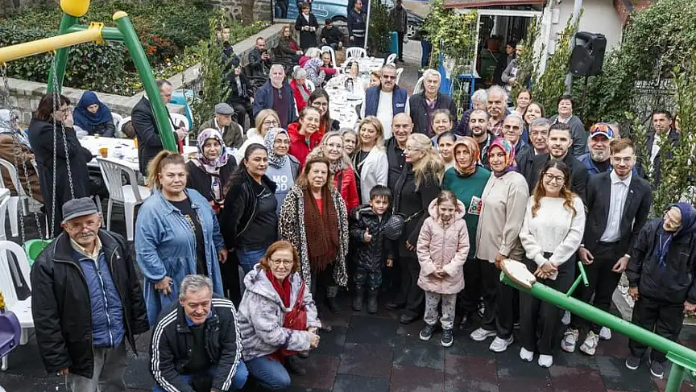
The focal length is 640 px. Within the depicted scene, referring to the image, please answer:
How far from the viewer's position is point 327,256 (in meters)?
5.35

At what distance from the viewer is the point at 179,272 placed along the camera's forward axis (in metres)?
4.45

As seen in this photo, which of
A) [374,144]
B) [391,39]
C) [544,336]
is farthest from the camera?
[391,39]

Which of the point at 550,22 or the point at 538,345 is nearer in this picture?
the point at 538,345

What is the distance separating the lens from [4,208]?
5.57 metres

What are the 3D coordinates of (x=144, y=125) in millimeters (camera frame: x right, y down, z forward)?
(-1954, -677, 6267)

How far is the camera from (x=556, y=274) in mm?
4738

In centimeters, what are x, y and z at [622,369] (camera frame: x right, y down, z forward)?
(214, 135, 490)

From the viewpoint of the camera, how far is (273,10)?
16.2 m

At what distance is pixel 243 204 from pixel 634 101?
690cm

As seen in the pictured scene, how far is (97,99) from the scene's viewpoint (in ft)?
25.1

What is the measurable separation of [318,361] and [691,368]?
12.1ft

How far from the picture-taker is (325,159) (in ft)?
16.7

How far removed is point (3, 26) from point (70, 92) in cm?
265

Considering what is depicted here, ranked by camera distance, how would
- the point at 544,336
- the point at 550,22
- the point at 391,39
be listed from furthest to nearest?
1. the point at 391,39
2. the point at 550,22
3. the point at 544,336

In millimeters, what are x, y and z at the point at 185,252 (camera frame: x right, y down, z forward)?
(-1096, 381, 4408)

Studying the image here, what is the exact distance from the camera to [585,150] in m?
6.35

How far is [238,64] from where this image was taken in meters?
10.1

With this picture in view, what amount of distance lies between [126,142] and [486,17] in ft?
30.1

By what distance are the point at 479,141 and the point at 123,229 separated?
3842 millimetres

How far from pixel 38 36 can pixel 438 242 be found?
26.1 feet

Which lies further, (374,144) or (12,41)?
(12,41)

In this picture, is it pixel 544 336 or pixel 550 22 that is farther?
pixel 550 22
